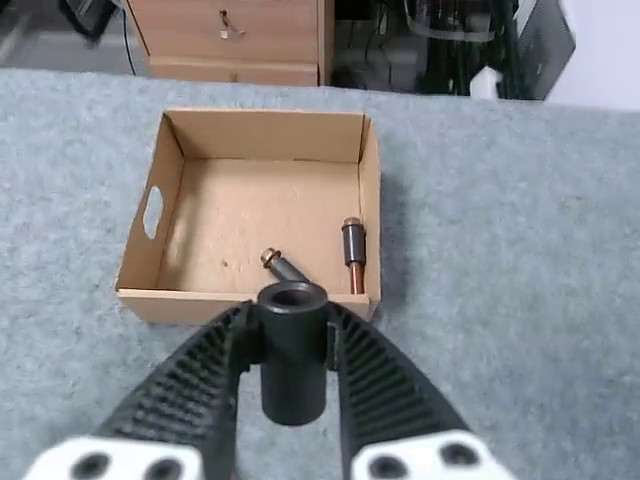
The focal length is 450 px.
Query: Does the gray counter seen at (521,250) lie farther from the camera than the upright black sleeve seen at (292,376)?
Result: yes
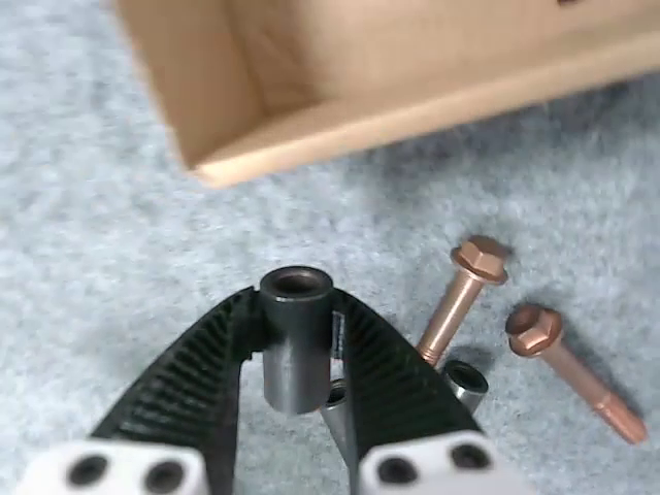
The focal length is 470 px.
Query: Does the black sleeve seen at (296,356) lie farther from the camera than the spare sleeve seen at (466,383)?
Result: no
